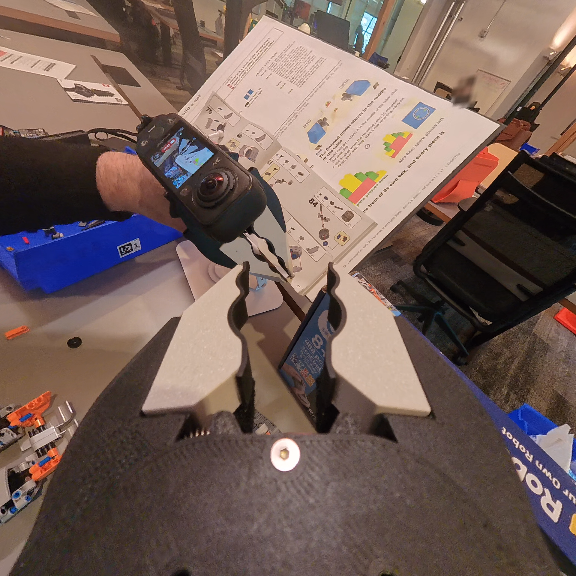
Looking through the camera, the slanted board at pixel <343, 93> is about 0.336 meters away.
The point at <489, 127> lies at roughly 0.255 meters from the camera.
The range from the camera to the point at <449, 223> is 1.185 meters.
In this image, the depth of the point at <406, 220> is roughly 0.265 meters.
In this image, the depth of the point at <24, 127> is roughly 0.654 meters.
